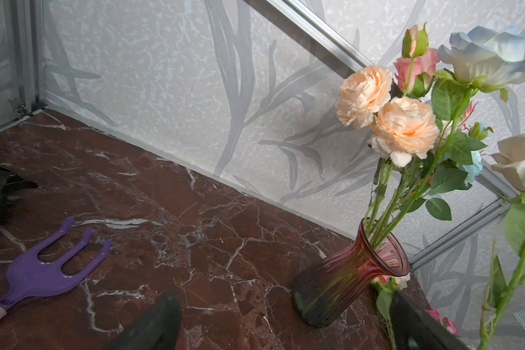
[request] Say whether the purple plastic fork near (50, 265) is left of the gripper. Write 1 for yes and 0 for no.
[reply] 1
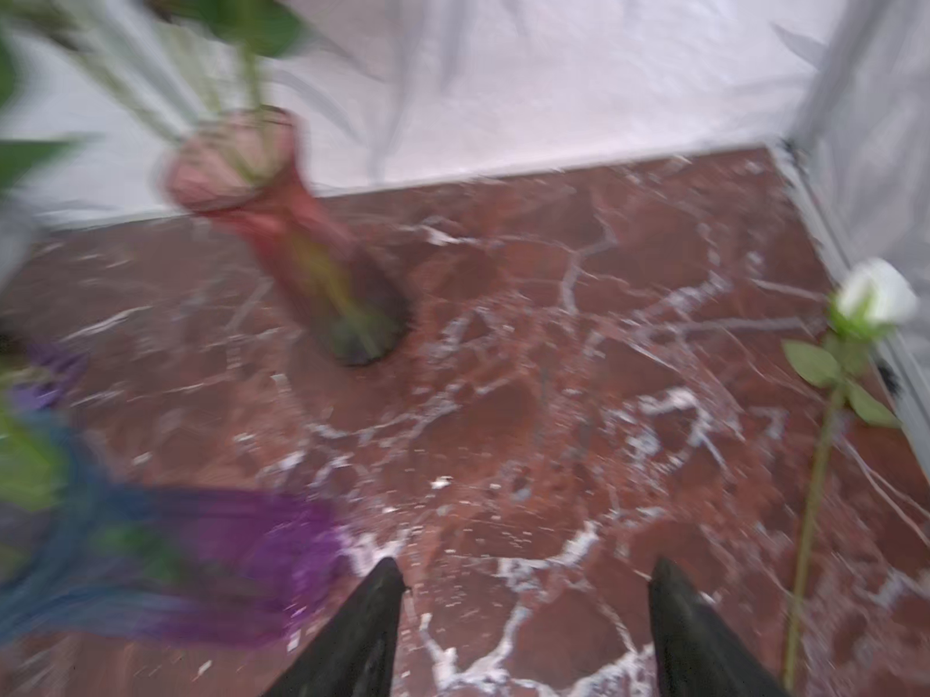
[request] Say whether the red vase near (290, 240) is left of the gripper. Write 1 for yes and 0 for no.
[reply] 1
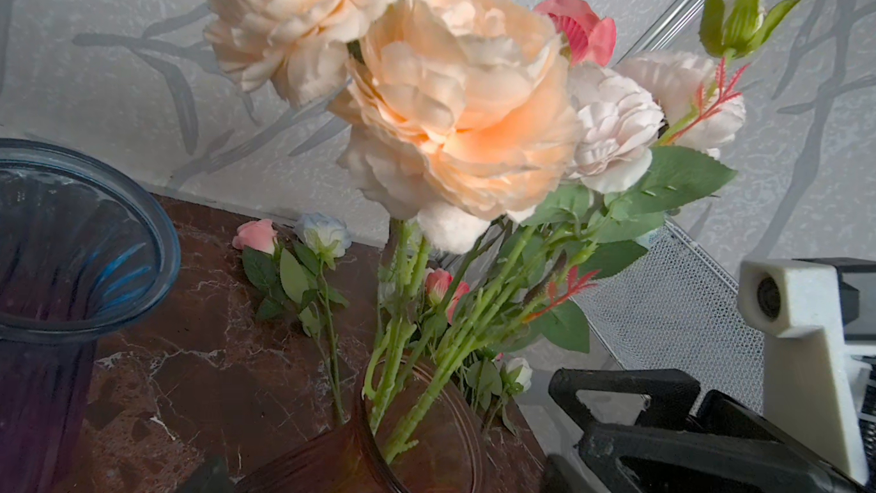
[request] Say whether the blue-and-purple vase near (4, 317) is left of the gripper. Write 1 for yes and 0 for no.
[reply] 1
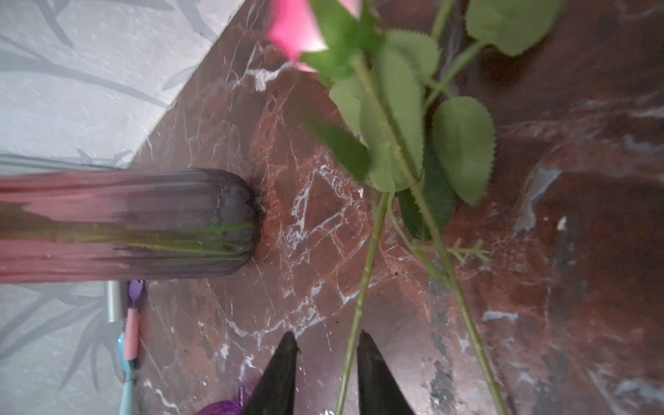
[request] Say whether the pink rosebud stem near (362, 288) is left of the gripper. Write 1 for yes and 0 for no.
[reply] 0
